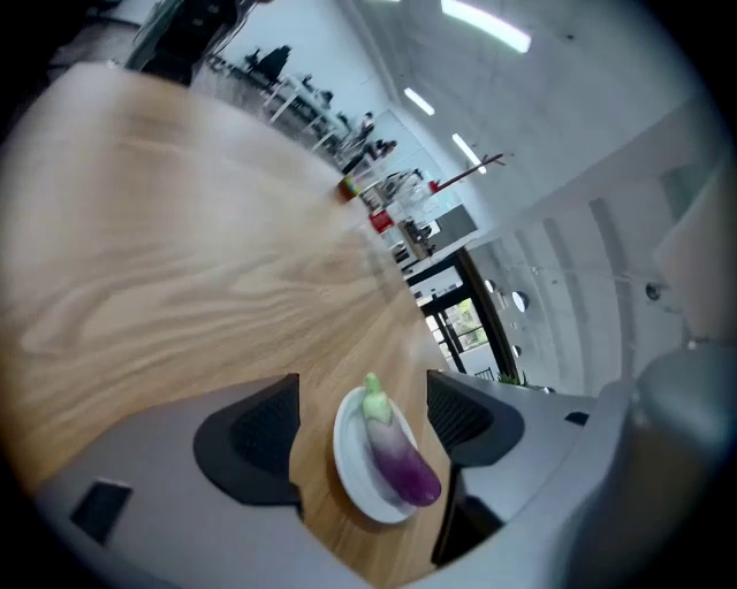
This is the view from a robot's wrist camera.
Input: Point (405,308) is further than point (310,343) by how much?
Output: about 0.321 m
